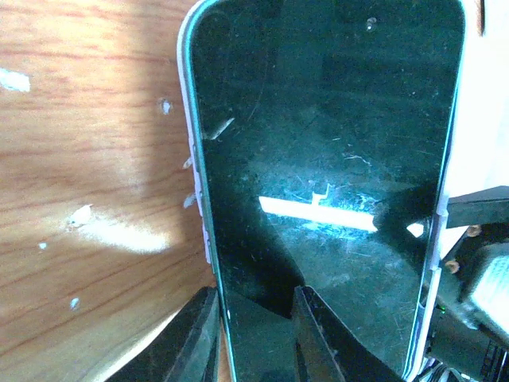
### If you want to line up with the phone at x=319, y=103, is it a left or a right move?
Right

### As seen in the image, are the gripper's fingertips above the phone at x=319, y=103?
No

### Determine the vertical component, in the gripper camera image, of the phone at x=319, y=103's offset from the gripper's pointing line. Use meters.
Up: 0.058 m

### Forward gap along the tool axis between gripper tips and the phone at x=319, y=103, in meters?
0.014 m

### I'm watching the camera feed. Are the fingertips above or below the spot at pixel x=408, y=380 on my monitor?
Above

